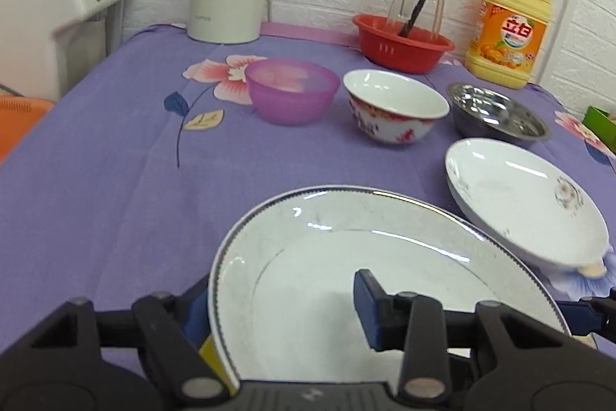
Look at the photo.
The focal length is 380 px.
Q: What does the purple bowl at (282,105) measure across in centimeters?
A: 9 cm
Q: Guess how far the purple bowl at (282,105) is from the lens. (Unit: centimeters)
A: 36 cm
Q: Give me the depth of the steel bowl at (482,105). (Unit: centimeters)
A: 47 cm
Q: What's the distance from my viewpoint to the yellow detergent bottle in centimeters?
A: 61 cm
